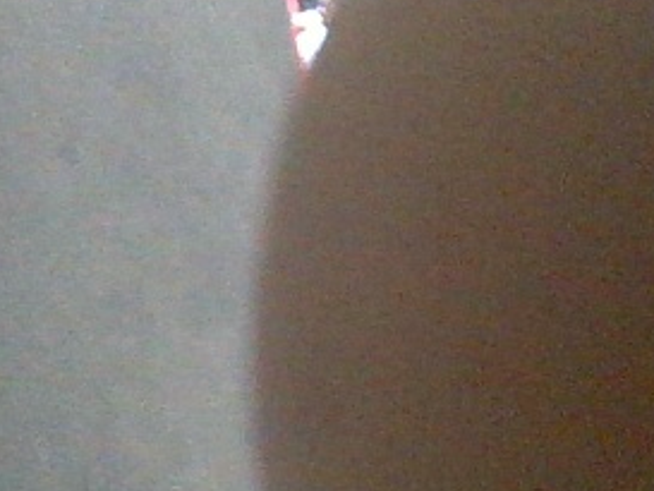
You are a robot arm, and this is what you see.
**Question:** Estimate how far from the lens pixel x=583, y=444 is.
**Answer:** The depth is 1.9 in.

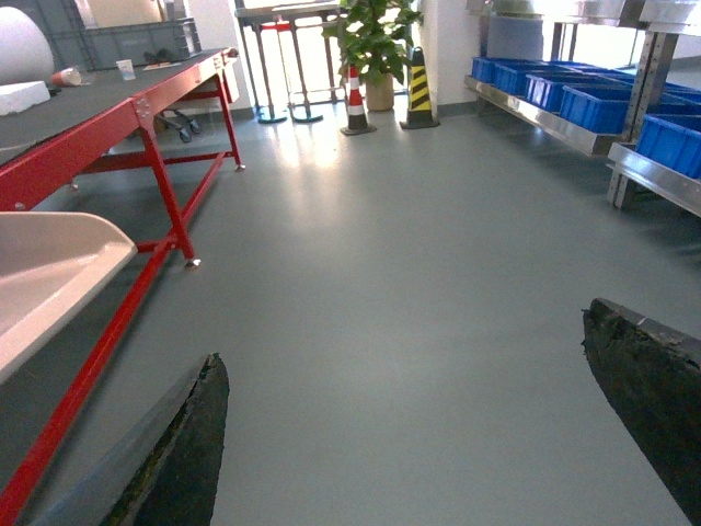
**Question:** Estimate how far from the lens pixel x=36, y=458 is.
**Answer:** The depth is 41.3 in.

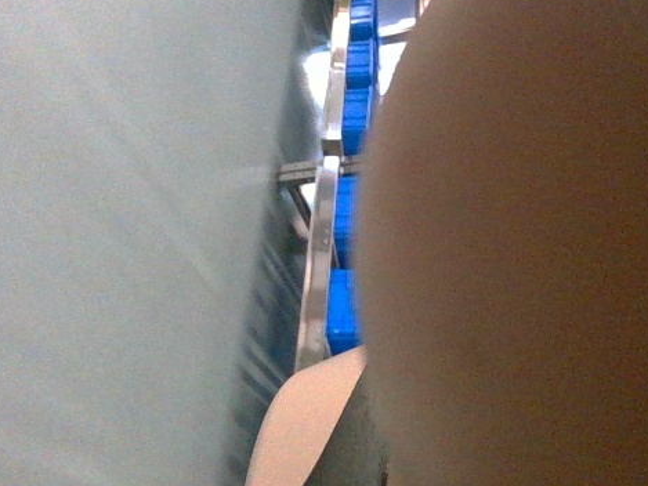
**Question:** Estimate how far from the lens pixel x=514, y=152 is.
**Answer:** The depth is 2.0 in.

